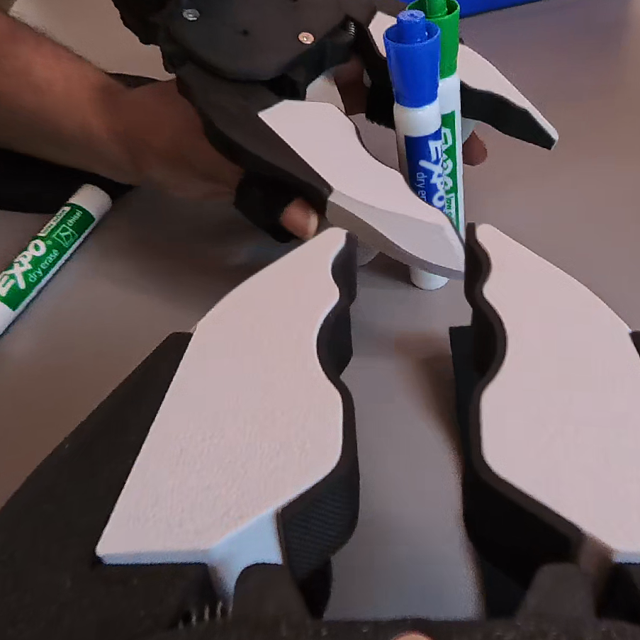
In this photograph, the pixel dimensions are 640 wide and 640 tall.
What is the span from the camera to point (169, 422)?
0.08m

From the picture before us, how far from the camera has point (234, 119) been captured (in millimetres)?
200

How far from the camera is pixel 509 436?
2.93 inches

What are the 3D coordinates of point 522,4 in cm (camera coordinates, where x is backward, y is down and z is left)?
(-41.6, -25.3, -16.3)

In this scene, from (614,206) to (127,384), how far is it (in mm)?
256

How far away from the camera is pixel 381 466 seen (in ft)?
0.69

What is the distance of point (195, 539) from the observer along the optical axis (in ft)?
0.23

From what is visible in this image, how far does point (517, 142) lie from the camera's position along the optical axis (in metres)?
0.31

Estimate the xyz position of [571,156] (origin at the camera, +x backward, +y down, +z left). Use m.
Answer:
(-0.293, -0.091, -0.141)

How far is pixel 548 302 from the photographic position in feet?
0.31

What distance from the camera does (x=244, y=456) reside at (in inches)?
3.06

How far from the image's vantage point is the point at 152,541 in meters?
0.07

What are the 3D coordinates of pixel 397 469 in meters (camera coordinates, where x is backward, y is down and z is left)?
(-0.210, 0.053, -0.030)
